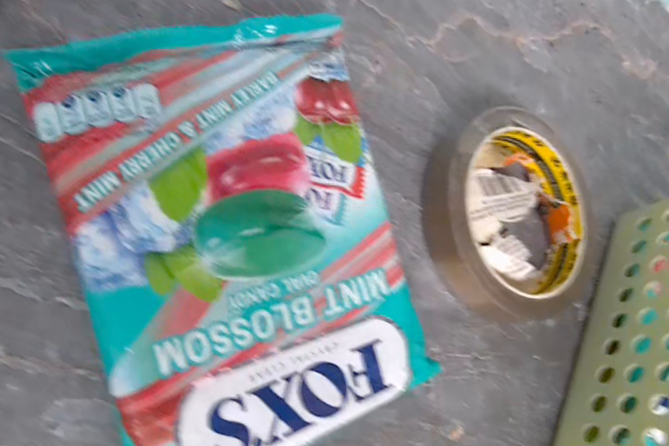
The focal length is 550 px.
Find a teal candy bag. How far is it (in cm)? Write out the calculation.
Location: (205, 150)
Edge pixels: (84, 291), (386, 210)
Size in pixels = sqrt((386 - 84)^2 + (291 - 210)^2) = 313 px
Physical size ≈ 12.3 cm
Distance = focal length * physical size / size in pixels = 550 * 12.3 / 313 = 21.6 cm
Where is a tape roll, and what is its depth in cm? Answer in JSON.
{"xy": [509, 229], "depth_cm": 28.7}
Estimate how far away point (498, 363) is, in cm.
27.4
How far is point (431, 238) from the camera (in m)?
0.260
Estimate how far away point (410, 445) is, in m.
0.246
